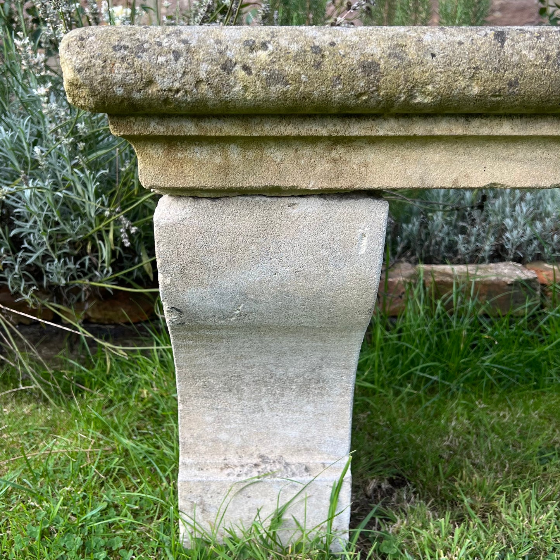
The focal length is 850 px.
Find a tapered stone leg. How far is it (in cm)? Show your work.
Position in the image: (266, 350)
Edge pixels: (246, 526), (274, 199)
Size in pixels = √((274 - 246)² + (526 - 199)²) = 328 px
Real size ≈ 37.6 cm
Depth = focal length × real size / size in pixels = 850 × 37.6 / 328 = 97.4 cm
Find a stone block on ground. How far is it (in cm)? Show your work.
Position in the image: (484, 285)
Edge pixels: (423, 279), (540, 292)
Size in pixels = √((540 - 423)² + (292 - 279)²) = 118 px
Real size ≈ 20.0 cm
Depth = focal length × real size / size in pixels = 850 × 20.0 / 118 = 144.1 cm
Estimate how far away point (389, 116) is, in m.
0.849
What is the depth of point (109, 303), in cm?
143.9
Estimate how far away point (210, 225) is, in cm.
90.3
